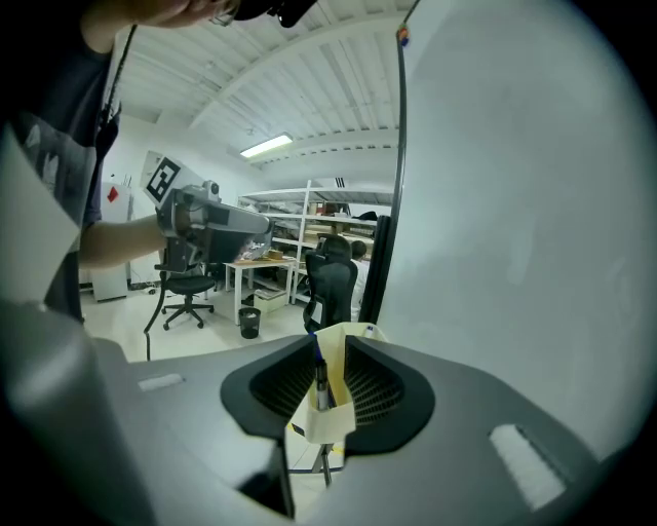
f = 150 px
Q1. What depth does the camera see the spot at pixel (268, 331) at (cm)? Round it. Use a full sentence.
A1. The camera is separated from the spot at pixel (268, 331) by 166 cm.

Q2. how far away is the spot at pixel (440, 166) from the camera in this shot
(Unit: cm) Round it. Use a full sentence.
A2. The spot at pixel (440, 166) appears at a camera distance of 13 cm.

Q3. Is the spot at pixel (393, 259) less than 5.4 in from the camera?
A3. No.

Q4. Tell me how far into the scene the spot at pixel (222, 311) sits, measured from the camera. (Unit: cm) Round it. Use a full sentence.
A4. The camera is separated from the spot at pixel (222, 311) by 173 cm.

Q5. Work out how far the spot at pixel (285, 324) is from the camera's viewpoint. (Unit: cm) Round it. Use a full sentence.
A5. In this image, the depth of the spot at pixel (285, 324) is roughly 188 cm.

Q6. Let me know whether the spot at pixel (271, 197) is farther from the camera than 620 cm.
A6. No.

